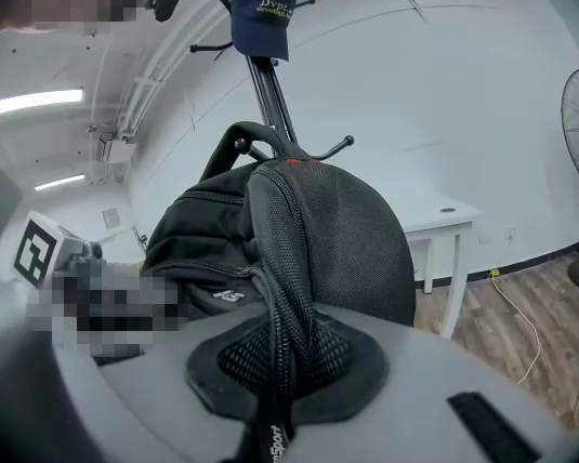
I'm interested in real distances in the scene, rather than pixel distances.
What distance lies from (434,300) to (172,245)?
4.778 feet

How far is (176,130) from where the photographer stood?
181.7 centimetres

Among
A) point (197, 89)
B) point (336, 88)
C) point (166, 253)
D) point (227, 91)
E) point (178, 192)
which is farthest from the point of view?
point (178, 192)

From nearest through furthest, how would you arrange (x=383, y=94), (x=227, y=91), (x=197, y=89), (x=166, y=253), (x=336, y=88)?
1. (x=166, y=253)
2. (x=383, y=94)
3. (x=336, y=88)
4. (x=227, y=91)
5. (x=197, y=89)

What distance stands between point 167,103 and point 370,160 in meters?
3.00

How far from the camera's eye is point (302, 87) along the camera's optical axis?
99.1 cm

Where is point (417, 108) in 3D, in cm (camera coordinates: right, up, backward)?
(80.6, 77.6, -71.1)

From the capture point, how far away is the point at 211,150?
1.61 metres

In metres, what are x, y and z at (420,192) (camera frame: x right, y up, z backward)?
(0.863, 0.256, -0.882)

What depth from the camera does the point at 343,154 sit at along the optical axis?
104.7cm

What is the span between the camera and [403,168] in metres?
0.89

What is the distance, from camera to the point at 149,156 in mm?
2446

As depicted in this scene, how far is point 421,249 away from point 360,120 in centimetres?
98.3

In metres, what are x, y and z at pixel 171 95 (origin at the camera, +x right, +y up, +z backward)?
(-1.798, 2.018, -1.697)

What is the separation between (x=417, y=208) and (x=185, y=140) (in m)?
2.52

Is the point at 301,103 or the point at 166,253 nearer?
the point at 166,253

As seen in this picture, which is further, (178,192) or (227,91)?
(178,192)

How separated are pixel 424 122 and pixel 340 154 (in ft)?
2.00

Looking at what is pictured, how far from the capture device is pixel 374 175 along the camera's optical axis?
1.00m

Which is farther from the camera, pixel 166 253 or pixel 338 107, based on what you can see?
pixel 338 107

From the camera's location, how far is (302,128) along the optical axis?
1112 mm

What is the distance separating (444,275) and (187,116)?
3.14 m

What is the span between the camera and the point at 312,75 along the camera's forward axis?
0.92 m
